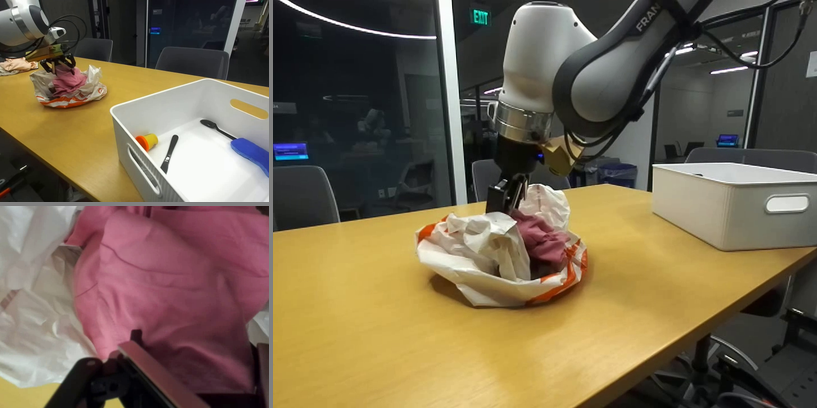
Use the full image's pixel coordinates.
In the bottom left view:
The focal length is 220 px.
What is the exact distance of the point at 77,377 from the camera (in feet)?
0.329

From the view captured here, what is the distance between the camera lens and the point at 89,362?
0.111 m

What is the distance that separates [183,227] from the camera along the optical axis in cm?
14.5

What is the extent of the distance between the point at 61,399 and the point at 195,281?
9.4 cm

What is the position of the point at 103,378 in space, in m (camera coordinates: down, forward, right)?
(0.035, 0.110, -0.015)

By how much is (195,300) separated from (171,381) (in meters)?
0.058

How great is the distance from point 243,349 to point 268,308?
0.058 meters

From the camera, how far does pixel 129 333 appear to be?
5.80 inches

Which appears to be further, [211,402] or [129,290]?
[129,290]

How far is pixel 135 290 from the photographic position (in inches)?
5.57

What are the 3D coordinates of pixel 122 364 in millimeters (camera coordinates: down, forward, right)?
(29, 114, -6)

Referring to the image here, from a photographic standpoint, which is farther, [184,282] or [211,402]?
[184,282]

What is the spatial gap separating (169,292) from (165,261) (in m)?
0.019

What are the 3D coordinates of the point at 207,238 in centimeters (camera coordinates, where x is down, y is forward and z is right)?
(-4.4, 14.1, 4.7)

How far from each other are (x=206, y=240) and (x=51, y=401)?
12.4 centimetres

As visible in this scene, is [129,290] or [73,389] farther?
[129,290]

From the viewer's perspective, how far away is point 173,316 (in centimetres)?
13.1

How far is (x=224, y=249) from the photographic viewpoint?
0.138 meters

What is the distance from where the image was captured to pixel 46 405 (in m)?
0.084

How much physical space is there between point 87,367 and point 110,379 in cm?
1.3

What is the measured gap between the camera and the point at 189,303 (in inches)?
5.15
